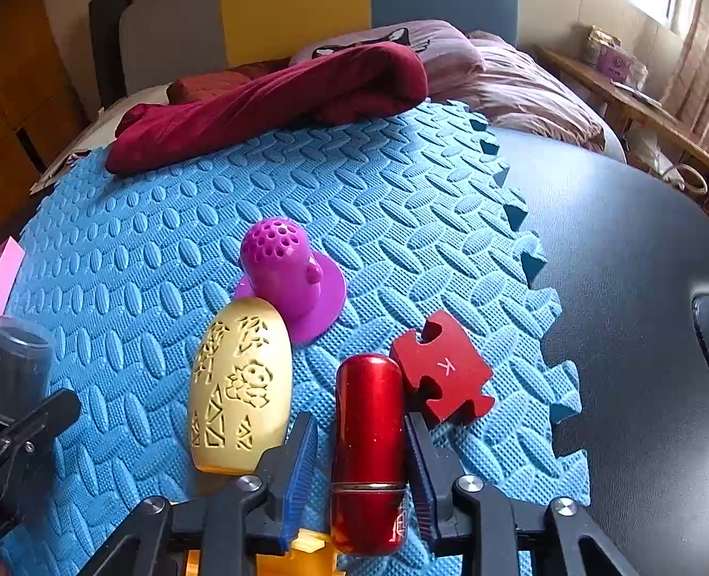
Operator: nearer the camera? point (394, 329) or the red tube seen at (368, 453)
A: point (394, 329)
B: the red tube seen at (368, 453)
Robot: B
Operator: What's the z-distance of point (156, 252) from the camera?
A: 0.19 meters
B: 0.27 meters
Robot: A
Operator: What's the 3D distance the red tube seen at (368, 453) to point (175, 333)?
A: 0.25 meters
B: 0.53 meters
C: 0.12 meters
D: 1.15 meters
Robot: C
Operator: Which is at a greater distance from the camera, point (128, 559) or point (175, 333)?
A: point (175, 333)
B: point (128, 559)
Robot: A
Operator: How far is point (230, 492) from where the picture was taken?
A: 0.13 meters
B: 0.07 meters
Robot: B
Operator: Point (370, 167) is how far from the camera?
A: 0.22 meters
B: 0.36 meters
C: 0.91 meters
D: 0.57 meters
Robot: A
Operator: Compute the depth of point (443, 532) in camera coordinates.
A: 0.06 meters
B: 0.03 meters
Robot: A
